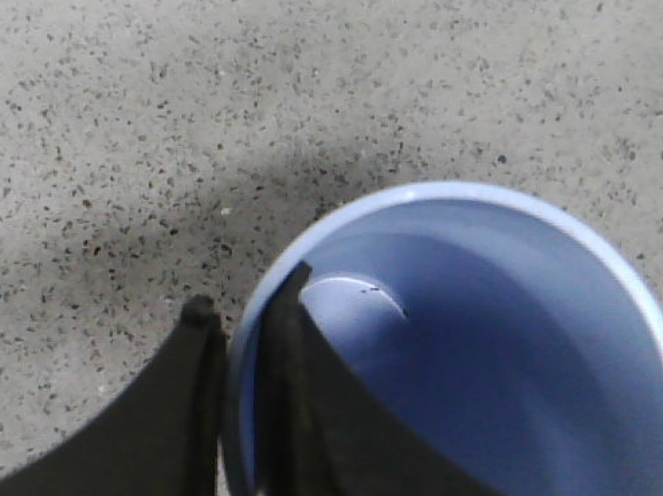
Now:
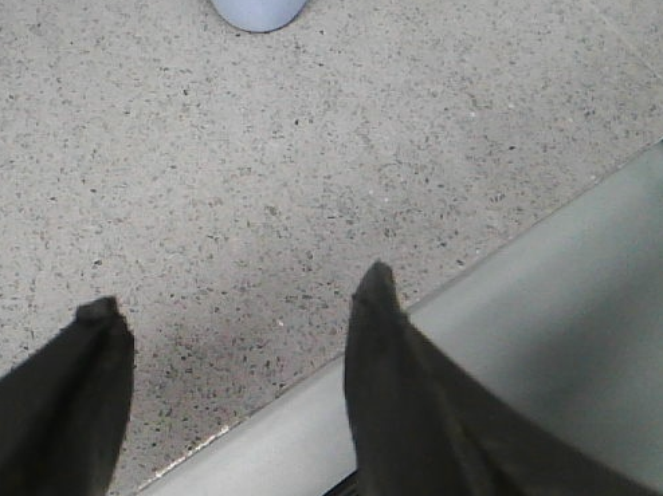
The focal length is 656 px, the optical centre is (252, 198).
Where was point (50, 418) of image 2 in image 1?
on the gripper
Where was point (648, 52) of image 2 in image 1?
out of view
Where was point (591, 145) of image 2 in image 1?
out of view
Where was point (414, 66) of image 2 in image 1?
out of view
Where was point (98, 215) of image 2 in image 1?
out of view
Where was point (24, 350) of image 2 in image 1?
out of view
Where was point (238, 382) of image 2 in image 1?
out of view
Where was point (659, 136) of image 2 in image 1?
out of view
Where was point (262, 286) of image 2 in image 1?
out of view
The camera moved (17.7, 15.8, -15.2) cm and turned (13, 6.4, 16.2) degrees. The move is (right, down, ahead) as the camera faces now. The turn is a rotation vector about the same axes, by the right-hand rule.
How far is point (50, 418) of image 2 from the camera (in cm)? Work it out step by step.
Match in image 1: it moves with the camera, so can't triangulate
Estimated depth ≈ 8.0 cm
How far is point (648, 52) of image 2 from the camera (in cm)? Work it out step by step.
Match in image 1: out of view, so can't triangulate
Estimated depth ≈ 38.0 cm
